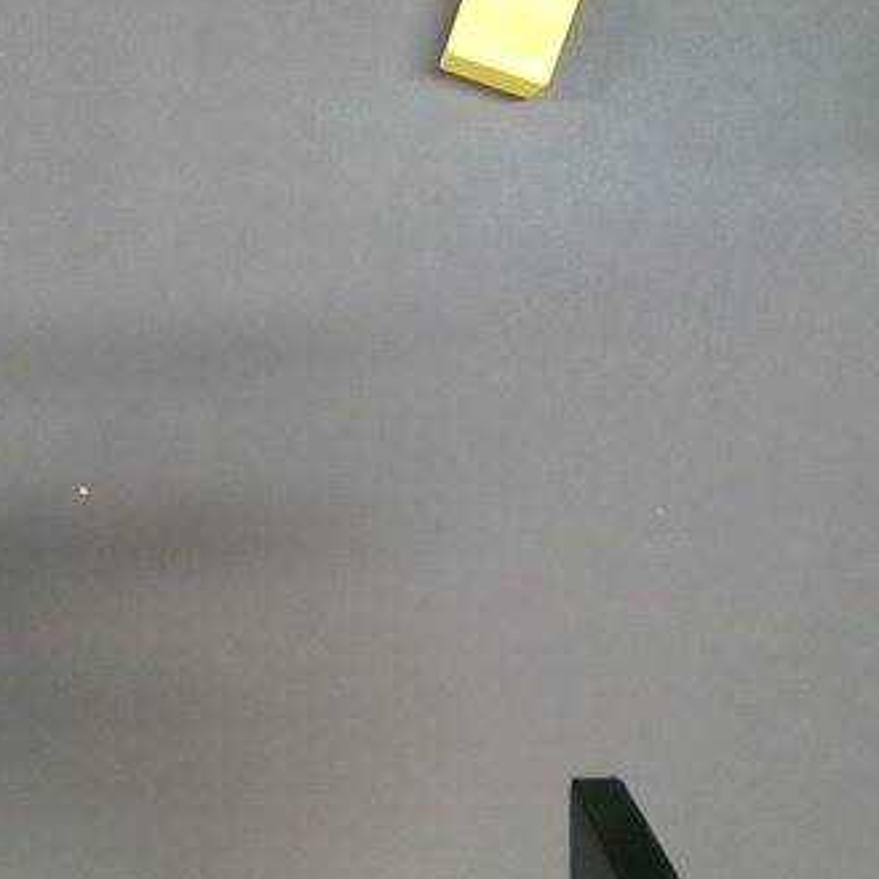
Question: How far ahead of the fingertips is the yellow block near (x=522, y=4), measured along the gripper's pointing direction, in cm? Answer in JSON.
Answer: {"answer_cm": 31.7}

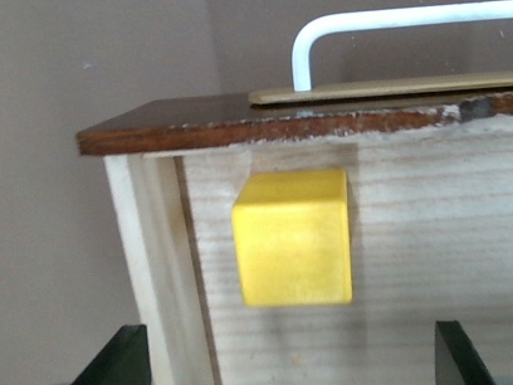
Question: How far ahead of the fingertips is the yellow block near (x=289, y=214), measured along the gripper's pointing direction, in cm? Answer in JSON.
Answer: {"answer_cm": 3.4}

